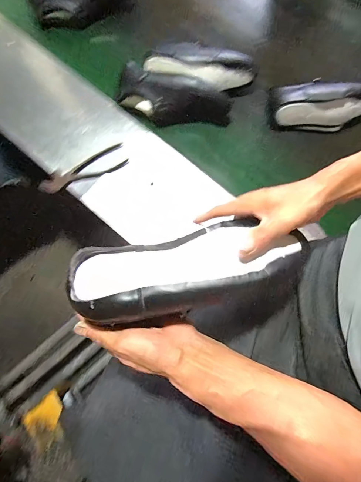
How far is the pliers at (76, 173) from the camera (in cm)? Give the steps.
Edges: (38, 186), (122, 146)
Actual span across the view ≈ 20.9 cm
Apparent span = √((122 - 38)² + (186 - 146)²) = 93 px
Focal length ≈ 290 px
Depth = focal length × actual span / apparent span = 290 × 20.9 / 93 = 65.2 cm
